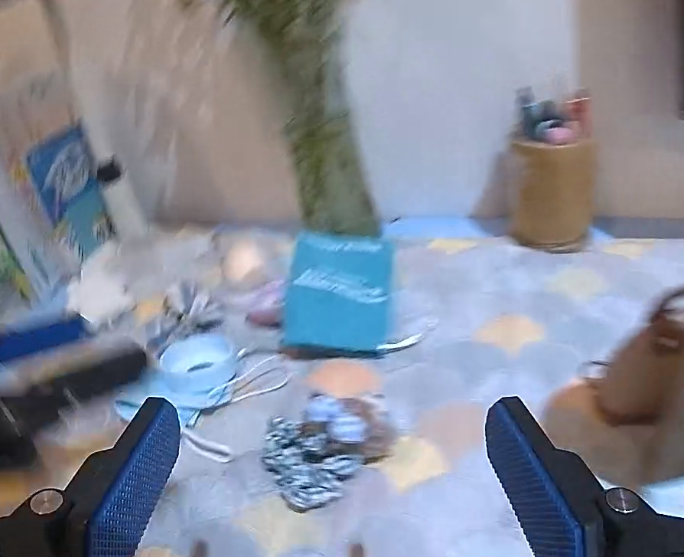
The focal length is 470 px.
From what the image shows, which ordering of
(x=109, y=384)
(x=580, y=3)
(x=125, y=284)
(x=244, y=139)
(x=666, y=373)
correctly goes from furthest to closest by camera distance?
(x=244, y=139) → (x=125, y=284) → (x=580, y=3) → (x=666, y=373) → (x=109, y=384)

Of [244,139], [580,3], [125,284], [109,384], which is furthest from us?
[244,139]

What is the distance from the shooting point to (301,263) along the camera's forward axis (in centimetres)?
41.7

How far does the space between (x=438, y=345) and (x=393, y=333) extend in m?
0.04

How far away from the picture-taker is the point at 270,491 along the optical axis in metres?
0.30

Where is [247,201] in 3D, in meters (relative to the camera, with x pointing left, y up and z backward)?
(0.137, 0.112, -0.669)

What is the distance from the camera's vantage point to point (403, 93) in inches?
19.54

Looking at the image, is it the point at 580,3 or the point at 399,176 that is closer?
the point at 580,3

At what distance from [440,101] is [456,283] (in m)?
0.21

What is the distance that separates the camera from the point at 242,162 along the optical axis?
24.60 inches

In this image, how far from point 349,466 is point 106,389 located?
0.18m

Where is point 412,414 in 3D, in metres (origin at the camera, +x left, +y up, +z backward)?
(-0.052, -0.099, -0.332)

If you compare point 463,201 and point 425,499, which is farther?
point 463,201

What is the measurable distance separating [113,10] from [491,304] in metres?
0.58

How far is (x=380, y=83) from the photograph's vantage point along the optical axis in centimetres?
49.5

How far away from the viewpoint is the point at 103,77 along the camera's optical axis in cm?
57.8

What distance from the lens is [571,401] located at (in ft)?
1.00

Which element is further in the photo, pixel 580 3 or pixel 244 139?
pixel 244 139

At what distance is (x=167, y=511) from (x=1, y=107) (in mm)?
558

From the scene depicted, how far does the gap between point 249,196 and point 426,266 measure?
12.13 inches

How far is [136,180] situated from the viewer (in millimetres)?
691

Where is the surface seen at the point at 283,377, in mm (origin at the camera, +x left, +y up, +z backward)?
(48, -81, -382)

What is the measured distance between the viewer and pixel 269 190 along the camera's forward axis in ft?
2.11
